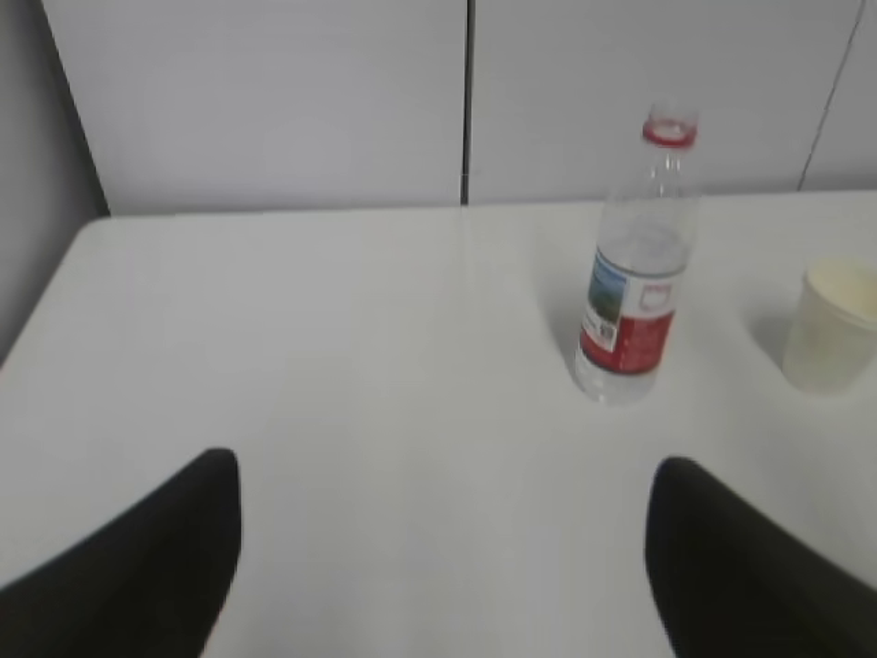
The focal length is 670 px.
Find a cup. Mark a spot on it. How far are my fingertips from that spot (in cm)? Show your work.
Where the fingertips would meet: at (451, 484), depth ≈ 12.0 cm
Cup: at (831, 328), depth ≈ 48.7 cm
Forward = object depth − fingertip depth = 48.7 − 12.0 = 36.7 cm
Right of the fingertips ≈ 27.9 cm
Down from the fingertips ≈ -1.6 cm
Total distance = √(forward² + right² + down²) = √(36.7² + 27.9² + (-1.6)²) = 46.1 cm
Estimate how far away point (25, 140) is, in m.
0.645
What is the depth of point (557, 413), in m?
0.504
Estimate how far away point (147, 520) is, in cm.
9.1
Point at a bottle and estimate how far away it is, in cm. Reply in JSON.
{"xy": [633, 269], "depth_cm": 44.2}
